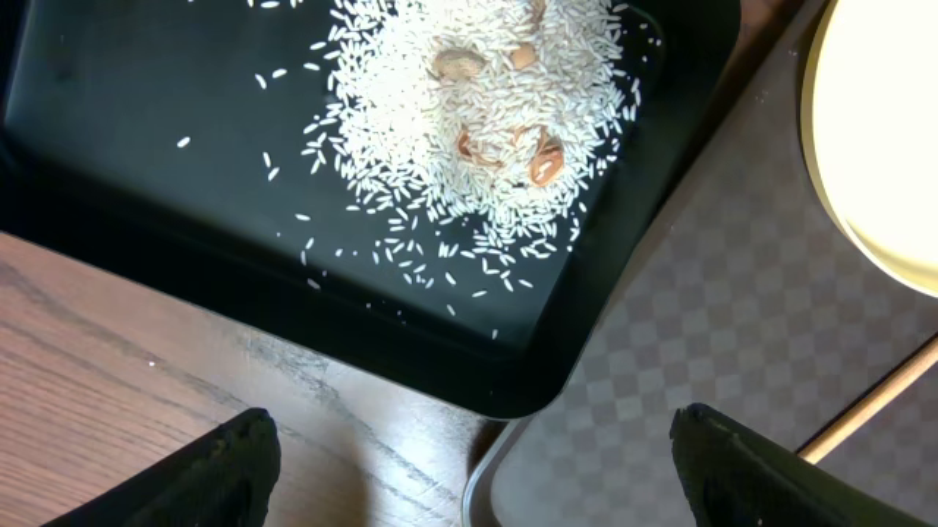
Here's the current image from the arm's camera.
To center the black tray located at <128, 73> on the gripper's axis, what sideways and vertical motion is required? 5.6 inches left, then 2.3 inches up
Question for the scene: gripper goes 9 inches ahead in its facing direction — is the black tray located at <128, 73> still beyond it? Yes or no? no
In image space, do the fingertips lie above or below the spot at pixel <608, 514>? above
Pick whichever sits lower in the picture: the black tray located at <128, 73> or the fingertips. the fingertips
